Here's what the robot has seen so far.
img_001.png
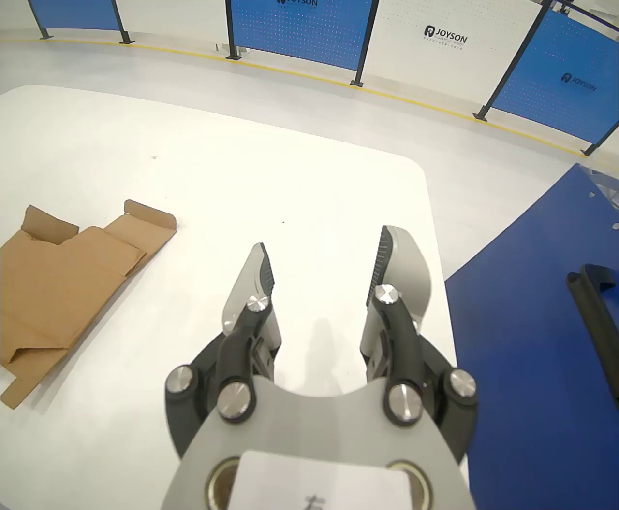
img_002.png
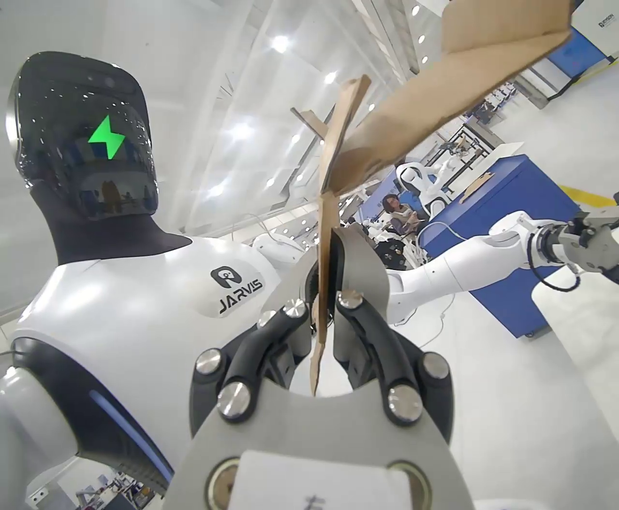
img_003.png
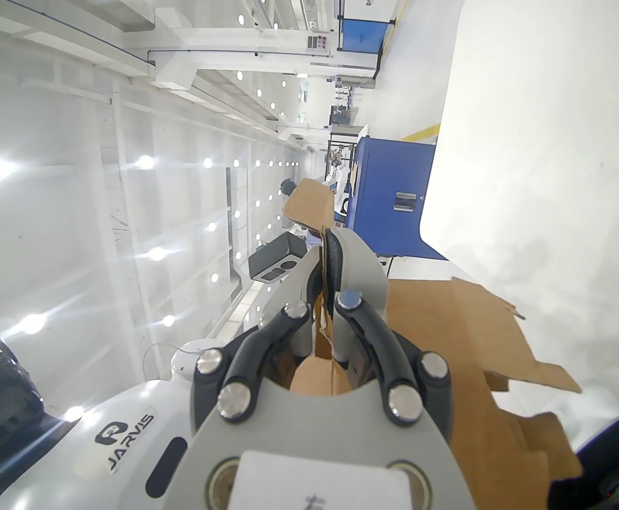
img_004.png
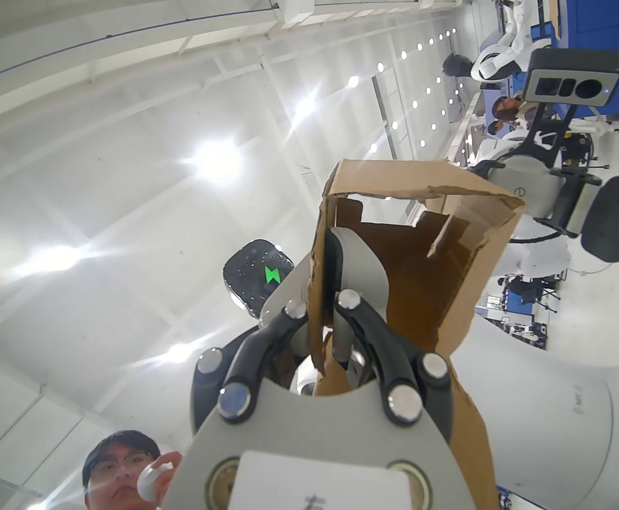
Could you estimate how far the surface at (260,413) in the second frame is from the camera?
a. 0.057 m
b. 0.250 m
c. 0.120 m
a.
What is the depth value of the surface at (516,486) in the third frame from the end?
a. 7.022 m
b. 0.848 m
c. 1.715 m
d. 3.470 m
b.
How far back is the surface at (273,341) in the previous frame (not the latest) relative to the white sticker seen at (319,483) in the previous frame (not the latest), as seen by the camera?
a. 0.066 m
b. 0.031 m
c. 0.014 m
b.
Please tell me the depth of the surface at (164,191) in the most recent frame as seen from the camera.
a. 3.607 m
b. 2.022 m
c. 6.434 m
a.
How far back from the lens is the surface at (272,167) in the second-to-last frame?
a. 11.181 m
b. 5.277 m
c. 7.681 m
c.
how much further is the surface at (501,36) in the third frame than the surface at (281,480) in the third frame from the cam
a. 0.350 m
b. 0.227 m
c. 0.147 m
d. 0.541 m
a.
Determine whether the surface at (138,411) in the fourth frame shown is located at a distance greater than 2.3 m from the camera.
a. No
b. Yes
b.
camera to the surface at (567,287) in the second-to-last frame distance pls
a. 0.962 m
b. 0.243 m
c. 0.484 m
b.
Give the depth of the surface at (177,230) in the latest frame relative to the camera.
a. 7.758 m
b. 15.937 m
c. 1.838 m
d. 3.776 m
d.
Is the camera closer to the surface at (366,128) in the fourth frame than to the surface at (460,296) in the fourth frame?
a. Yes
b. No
b.
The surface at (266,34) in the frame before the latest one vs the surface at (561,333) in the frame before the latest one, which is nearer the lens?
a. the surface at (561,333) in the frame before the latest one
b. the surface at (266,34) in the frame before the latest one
a.
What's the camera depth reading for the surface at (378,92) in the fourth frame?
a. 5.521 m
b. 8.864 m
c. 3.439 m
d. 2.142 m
a.
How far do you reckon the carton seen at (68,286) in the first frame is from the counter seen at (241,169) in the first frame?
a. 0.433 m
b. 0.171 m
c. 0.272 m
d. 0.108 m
c.
